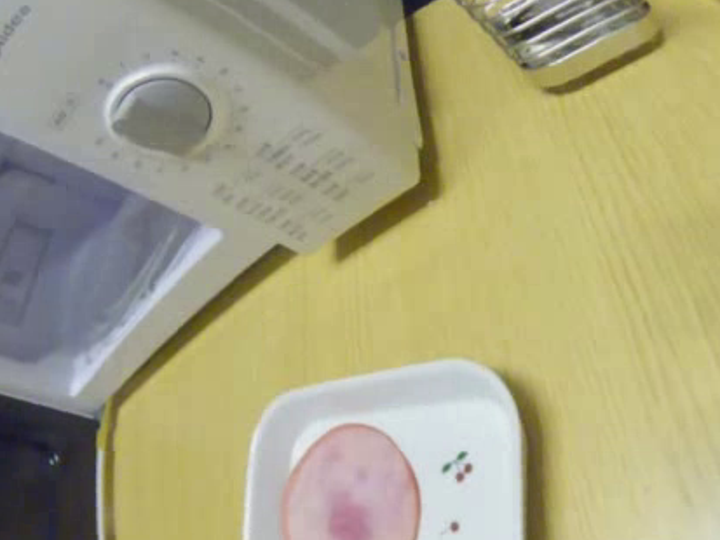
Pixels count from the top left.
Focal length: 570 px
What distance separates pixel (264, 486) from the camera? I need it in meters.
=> The camera is 0.239 m from pixel (264, 486).
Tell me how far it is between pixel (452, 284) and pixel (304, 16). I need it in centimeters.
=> Roughly 17.0 cm.
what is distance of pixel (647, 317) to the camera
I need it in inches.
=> It's 6.4 in away.
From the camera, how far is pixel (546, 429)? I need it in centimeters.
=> Close to 17.0 cm.
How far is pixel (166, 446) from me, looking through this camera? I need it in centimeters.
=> 38.2 cm or so.
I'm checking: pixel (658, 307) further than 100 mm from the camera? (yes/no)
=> Yes
